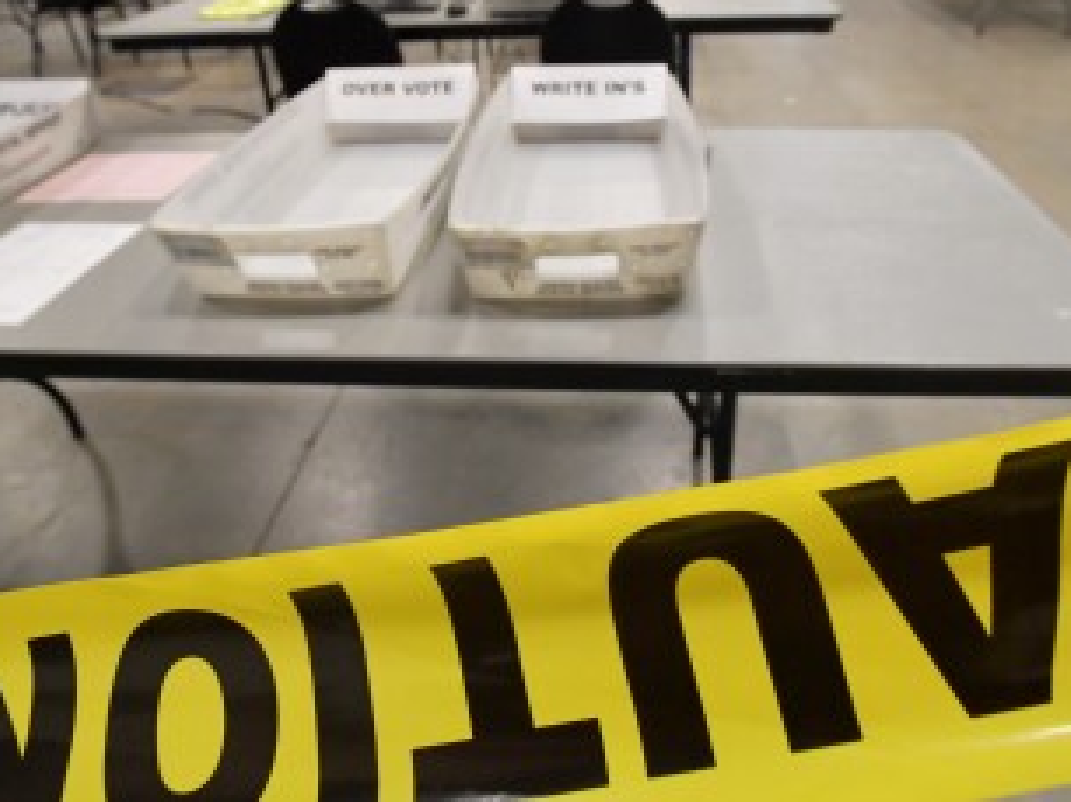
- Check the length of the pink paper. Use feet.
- 0.9 feet
